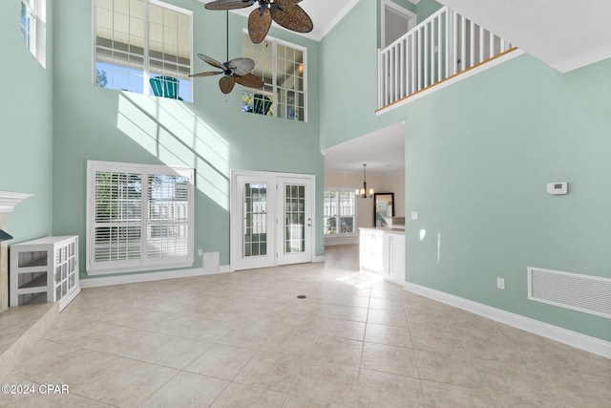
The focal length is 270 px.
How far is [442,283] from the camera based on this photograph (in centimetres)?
368

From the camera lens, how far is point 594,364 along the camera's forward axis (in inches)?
86.1

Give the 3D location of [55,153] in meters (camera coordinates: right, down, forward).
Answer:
(-3.86, -0.78, 4.21)

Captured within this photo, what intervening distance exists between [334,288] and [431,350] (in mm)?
2037

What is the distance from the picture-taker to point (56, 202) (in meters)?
4.20

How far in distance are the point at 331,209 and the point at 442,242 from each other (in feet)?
19.8

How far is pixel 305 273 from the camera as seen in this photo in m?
5.29

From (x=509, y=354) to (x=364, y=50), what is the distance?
4962 mm

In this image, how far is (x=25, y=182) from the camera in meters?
3.32

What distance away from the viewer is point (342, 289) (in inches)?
169

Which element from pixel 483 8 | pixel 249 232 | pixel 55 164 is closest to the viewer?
pixel 483 8

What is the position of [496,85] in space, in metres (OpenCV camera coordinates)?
(2.16, -1.34, 3.08)

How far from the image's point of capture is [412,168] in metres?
4.16

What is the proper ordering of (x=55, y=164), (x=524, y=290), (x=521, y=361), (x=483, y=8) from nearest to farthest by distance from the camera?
(x=483, y=8), (x=521, y=361), (x=524, y=290), (x=55, y=164)

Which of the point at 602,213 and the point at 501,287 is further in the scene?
the point at 501,287

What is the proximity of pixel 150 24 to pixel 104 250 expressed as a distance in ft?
14.3

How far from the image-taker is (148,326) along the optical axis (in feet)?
9.58

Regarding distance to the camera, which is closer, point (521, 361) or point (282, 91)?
point (521, 361)

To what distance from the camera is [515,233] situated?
2918mm

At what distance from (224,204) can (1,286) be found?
3.13 metres

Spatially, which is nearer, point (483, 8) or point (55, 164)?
point (483, 8)

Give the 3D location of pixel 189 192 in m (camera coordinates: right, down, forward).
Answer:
(-2.16, -0.21, 5.07)

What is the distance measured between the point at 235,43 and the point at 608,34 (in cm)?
542
